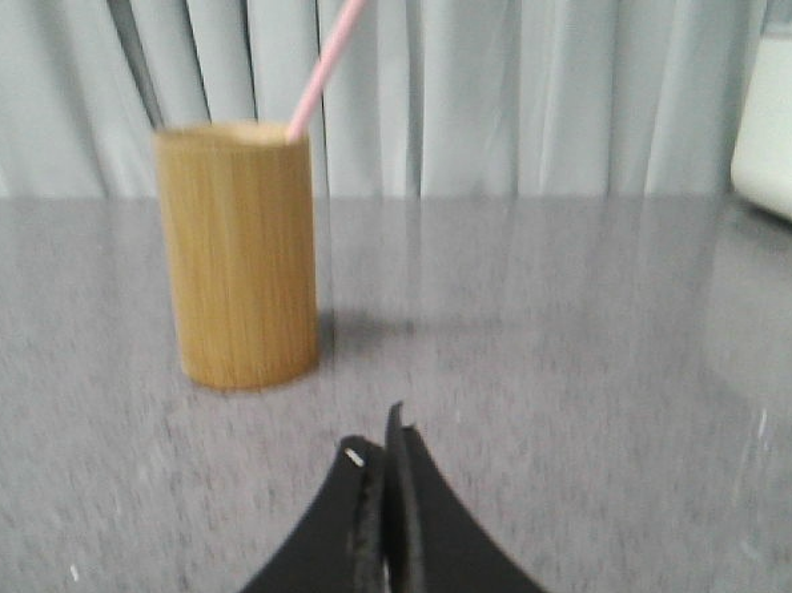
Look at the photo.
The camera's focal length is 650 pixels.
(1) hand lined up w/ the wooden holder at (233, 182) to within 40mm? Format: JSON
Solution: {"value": false}
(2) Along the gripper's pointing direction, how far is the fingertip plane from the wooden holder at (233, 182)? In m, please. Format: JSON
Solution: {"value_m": 0.218}
